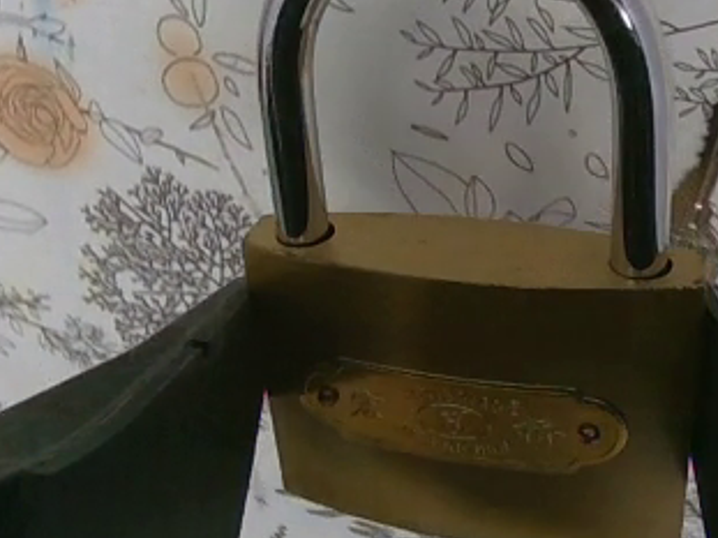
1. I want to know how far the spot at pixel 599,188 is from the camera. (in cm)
17.7cm
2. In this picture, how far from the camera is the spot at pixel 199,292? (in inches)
8.8in
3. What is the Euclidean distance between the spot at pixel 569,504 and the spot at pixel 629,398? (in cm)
2.2cm
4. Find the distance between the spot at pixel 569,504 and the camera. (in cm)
13.7cm
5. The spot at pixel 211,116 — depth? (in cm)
19.8cm
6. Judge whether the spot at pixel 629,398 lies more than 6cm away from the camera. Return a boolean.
true
